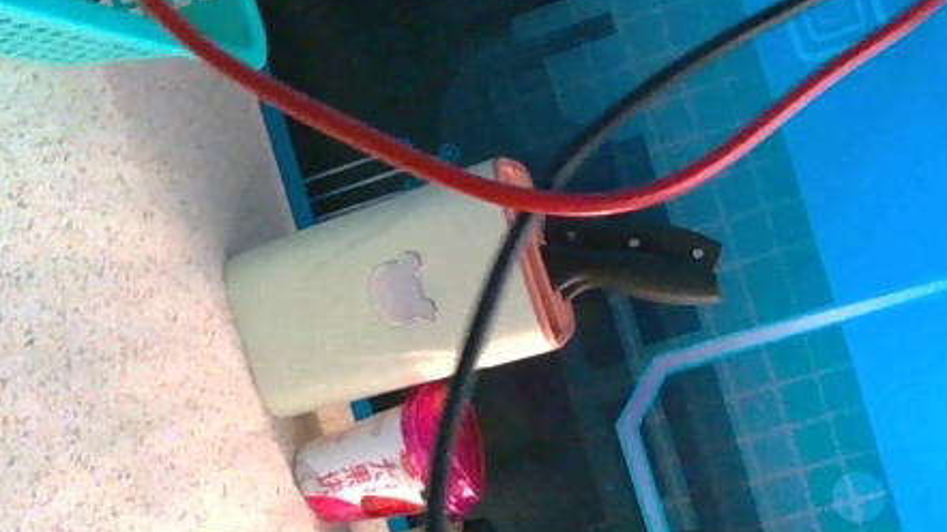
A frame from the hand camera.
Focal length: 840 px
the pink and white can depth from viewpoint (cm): 55.5
